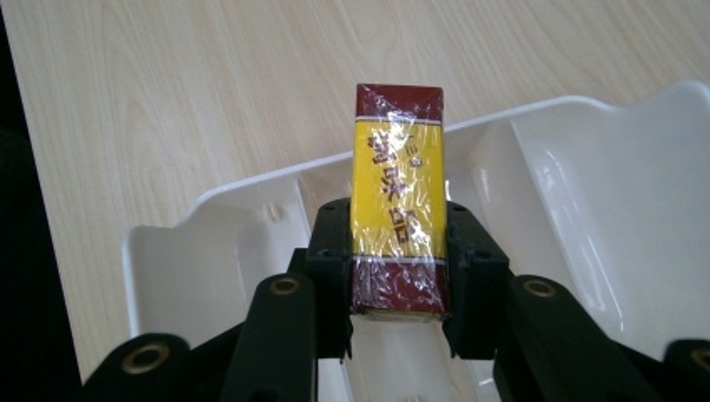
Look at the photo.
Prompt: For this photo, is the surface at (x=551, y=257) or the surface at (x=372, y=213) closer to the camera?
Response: The surface at (x=372, y=213)

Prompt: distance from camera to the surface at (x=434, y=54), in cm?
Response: Around 25 cm

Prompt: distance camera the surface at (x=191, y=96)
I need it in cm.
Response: Around 25 cm

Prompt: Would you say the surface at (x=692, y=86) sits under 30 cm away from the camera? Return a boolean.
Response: True

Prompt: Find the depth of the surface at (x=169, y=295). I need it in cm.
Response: Around 15 cm

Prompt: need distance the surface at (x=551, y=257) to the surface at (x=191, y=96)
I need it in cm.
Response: Around 25 cm

